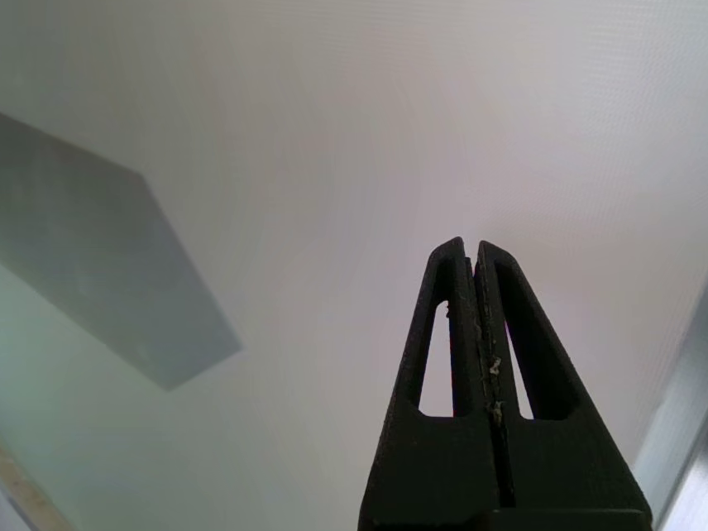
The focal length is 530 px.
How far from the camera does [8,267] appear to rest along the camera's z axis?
41.4cm

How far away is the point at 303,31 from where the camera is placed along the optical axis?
0.181 m

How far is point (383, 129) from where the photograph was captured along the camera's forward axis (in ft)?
0.554

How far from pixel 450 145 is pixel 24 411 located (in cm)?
48.4

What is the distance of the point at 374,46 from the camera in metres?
0.166

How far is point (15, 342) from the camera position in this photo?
17.83 inches

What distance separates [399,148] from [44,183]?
246mm

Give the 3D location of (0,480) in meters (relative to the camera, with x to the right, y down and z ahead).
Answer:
(-0.333, 0.205, 0.555)

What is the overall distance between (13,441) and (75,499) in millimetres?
114

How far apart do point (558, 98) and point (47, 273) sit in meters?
0.342

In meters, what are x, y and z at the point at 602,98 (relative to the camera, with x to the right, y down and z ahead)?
(0.061, -0.041, 0.126)

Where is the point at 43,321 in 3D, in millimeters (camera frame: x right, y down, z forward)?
(-211, 39, 399)

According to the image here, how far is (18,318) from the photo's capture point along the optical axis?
1.425ft

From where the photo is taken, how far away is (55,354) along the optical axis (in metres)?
0.404

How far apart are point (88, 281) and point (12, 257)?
113 millimetres

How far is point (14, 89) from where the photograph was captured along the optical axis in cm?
31.6

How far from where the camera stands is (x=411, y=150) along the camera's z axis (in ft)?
0.540
